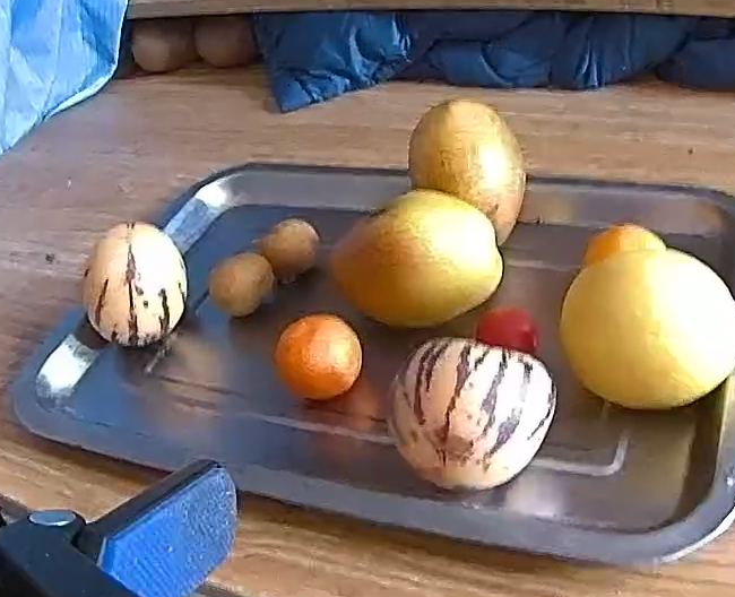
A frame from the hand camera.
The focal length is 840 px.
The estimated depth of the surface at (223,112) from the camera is 22.4 inches.
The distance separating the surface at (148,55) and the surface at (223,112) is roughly 4.7 inches.
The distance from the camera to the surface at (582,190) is 15.1 inches.
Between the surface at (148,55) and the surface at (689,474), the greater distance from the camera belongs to the surface at (148,55).
